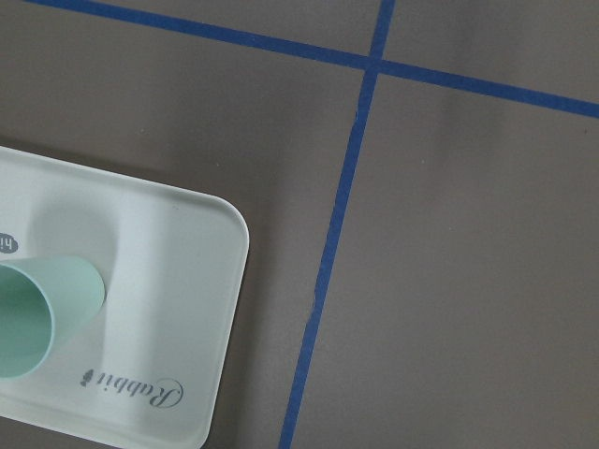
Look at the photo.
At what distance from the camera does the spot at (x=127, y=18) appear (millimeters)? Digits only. 334
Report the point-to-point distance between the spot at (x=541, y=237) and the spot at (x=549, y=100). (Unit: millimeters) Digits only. 103
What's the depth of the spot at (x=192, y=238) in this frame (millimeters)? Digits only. 346
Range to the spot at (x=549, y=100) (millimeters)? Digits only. 320
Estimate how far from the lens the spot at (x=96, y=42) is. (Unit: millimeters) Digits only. 338
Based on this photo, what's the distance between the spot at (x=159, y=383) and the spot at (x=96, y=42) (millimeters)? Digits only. 281
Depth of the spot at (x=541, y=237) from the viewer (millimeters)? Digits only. 331
